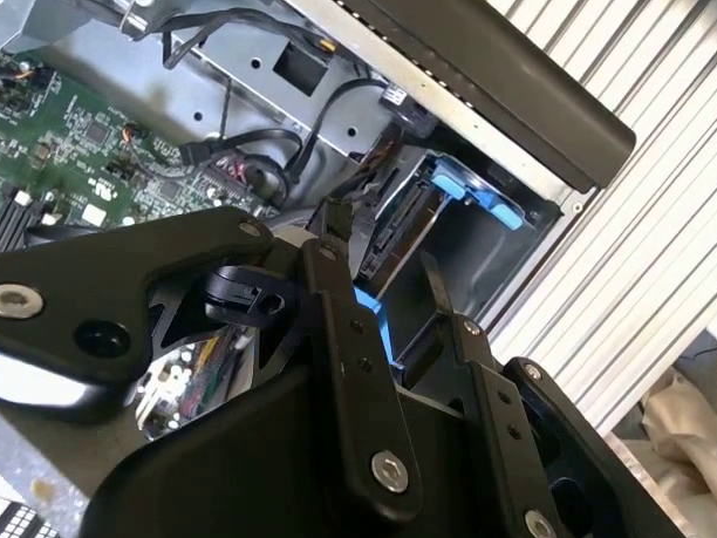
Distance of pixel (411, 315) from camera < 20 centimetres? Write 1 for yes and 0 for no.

1

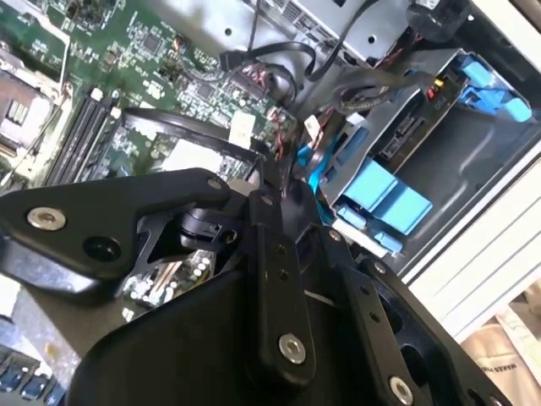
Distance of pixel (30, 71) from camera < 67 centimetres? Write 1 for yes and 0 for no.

1

